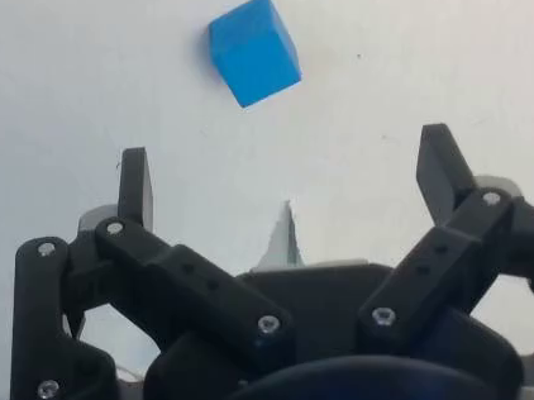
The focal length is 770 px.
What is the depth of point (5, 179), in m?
0.683
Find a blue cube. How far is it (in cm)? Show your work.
Location: (254, 51)
Edges: (230, 10), (273, 94)
Size in pixels = √((273 - 230)² + (94 - 10)²) = 94 px
Physical size ≈ 6.8 cm
Depth = focal length × physical size / size in pixels = 770 × 6.8 / 94 = 55.7 cm
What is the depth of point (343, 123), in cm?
63.6
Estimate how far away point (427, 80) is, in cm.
60.8
